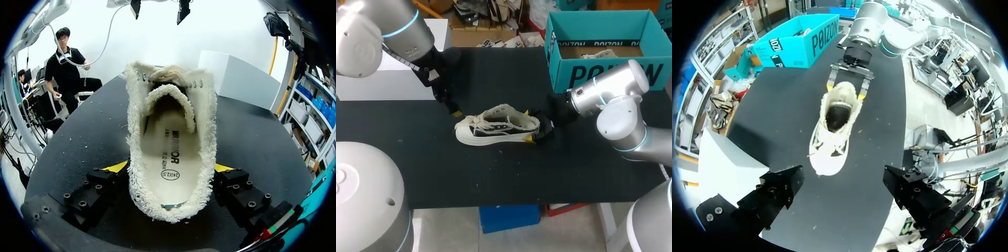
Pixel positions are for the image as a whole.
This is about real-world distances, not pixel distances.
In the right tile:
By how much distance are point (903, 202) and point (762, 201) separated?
98mm

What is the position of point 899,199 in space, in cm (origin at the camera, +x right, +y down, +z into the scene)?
(4.6, 5.7, 6.9)

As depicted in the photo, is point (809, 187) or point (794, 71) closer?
point (809, 187)

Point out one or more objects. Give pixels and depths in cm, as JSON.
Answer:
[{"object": "shoe", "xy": [833, 126], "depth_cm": 25.4}, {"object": "shoebox", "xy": [798, 44], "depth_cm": 27.5}]

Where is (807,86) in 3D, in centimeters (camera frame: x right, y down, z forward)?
(-12.7, -15.1, 35.8)

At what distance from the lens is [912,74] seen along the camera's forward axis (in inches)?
59.02

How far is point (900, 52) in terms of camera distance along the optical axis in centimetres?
29.9

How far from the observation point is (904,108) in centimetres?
36.7

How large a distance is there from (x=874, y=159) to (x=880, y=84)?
0.925 ft

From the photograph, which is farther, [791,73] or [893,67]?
[893,67]

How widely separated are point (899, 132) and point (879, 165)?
0.130 m

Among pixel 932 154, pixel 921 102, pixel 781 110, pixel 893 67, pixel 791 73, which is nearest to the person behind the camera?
pixel 781 110

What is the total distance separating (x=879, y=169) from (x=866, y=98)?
9.09 inches

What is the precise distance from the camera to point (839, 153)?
0.251 metres

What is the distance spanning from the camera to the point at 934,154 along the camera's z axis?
0.779 meters

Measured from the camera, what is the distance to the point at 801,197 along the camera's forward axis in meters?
0.249

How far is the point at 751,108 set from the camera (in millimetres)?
315

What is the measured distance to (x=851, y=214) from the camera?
24.4cm
